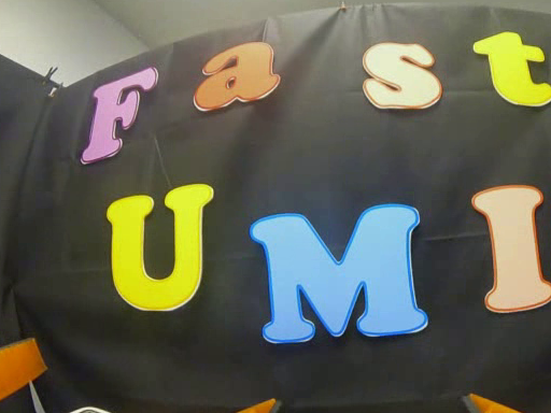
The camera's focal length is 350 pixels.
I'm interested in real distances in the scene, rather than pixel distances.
Measured point to point, the spot at (117,100) and the spot at (188,287) are 68.2 centimeters apart.
Looking through the camera, the spot at (483,61) is about 68.3 centimeters away.
The distance from the spot at (483,61) to the spot at (274,321) is 86.3 centimeters.
